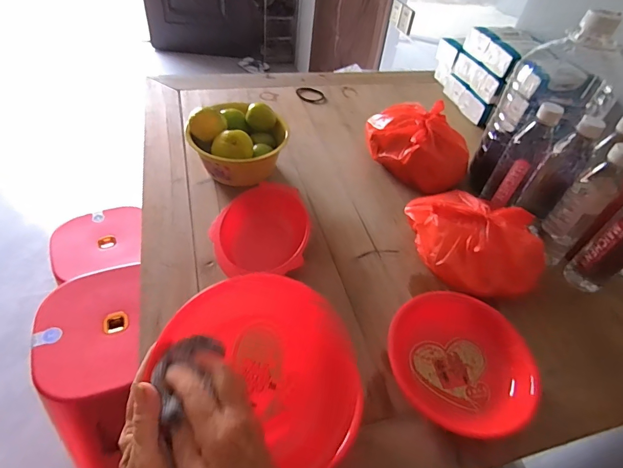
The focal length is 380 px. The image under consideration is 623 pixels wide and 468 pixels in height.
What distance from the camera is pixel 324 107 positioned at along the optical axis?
95.1 centimetres

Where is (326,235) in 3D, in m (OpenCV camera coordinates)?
(0.026, 0.003, 0.669)

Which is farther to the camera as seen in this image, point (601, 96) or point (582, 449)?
point (582, 449)

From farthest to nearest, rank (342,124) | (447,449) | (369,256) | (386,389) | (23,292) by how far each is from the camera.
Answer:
(23,292) > (342,124) > (369,256) > (386,389) > (447,449)

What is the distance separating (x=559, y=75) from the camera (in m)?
0.85

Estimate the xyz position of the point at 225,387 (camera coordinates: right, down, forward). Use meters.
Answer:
(-0.069, 0.124, 0.310)

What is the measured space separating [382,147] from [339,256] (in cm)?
26.3

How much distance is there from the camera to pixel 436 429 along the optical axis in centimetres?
45.4

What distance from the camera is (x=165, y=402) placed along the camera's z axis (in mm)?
296

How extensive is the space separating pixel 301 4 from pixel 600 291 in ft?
8.39

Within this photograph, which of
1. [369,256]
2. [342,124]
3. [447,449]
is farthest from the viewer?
[342,124]

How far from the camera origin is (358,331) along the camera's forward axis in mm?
552

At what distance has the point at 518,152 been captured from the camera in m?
0.62

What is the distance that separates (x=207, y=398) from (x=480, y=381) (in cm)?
37.9

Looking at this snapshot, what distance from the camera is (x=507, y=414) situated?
0.47 meters

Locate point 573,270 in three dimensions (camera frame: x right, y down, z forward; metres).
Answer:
(0.434, 0.060, 0.631)

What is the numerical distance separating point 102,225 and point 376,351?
944 millimetres

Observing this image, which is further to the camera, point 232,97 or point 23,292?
point 23,292

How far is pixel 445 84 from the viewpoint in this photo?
1052 millimetres

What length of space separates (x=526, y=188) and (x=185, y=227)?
0.59m

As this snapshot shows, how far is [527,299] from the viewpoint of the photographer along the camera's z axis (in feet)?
1.95

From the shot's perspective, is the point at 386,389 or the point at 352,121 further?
the point at 352,121

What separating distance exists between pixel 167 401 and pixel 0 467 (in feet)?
4.02
